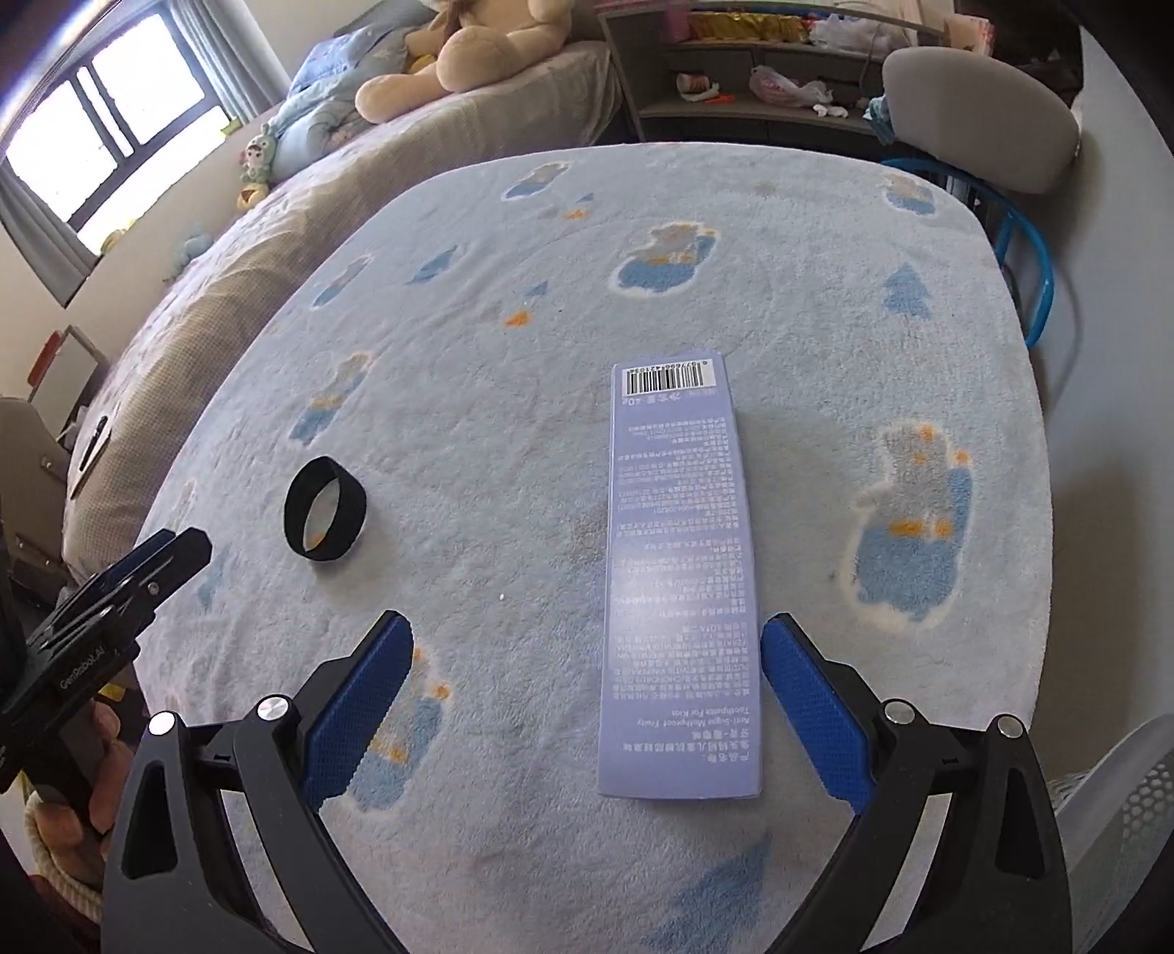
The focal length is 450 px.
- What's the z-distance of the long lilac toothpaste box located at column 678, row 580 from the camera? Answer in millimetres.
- The long lilac toothpaste box located at column 678, row 580 sits about 124 millimetres away.
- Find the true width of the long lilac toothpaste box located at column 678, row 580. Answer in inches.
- Roughly 1.7 inches.
